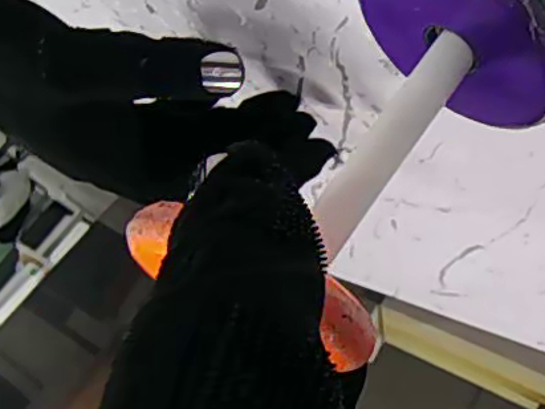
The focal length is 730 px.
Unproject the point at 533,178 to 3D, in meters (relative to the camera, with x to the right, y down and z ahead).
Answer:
(0.112, -0.012, 0.300)

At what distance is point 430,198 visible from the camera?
389 millimetres

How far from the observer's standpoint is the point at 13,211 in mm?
4820

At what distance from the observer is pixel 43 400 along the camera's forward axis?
1189 mm

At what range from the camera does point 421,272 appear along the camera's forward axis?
500mm

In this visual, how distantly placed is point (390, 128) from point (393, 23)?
28 millimetres

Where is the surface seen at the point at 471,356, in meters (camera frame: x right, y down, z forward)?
(0.204, 0.156, 0.716)

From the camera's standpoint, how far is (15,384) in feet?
4.15

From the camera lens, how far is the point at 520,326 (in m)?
0.45

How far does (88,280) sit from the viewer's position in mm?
1337

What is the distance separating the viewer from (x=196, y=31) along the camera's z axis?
1.352 feet

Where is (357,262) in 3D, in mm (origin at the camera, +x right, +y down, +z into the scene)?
(69, 47, 580)

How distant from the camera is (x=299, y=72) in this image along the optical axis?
14.48 inches

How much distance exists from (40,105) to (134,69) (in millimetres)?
38
